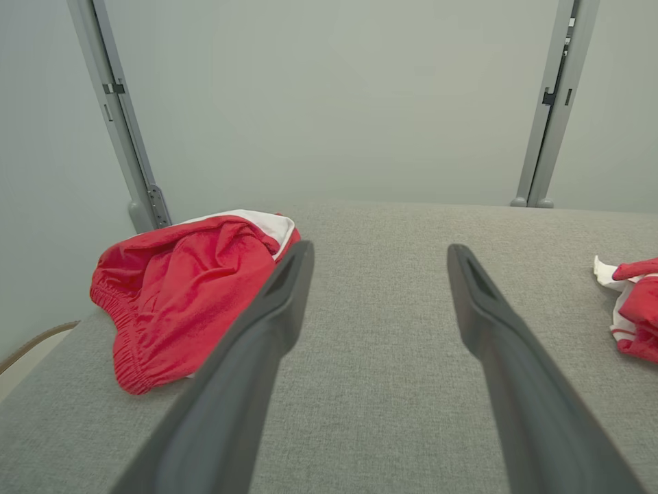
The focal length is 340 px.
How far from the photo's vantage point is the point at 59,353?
308 mm

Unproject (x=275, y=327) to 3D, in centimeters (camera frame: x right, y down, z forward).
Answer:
(-1.2, 1.9, 7.9)

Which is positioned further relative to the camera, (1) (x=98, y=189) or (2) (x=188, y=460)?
(1) (x=98, y=189)

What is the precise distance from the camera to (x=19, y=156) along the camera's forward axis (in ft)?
1.873

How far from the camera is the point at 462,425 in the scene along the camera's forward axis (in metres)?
0.206

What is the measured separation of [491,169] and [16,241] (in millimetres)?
936

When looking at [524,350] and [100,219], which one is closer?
[524,350]

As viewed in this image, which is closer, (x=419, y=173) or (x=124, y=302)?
(x=124, y=302)

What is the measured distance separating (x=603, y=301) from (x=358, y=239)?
0.254 meters

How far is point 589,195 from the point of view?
75.2 cm

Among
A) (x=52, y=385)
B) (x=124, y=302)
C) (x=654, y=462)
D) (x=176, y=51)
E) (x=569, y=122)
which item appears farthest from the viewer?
(x=176, y=51)

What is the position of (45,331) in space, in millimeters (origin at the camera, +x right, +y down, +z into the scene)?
(-491, 146, 624)

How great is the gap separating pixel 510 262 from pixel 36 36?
2.666 feet

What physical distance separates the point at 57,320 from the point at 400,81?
0.821 metres

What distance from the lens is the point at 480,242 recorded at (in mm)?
372

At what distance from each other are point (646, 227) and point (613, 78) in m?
0.445

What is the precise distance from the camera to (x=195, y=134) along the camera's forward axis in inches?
33.99

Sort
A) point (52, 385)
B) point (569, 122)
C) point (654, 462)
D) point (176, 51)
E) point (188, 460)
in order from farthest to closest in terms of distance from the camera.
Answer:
point (176, 51)
point (569, 122)
point (52, 385)
point (654, 462)
point (188, 460)

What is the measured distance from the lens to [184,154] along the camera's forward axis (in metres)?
0.897

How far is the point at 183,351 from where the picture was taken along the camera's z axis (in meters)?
0.246

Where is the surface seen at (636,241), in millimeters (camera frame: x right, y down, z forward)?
(371, -6, 356)

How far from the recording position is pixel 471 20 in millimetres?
628

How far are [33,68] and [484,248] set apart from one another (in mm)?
763
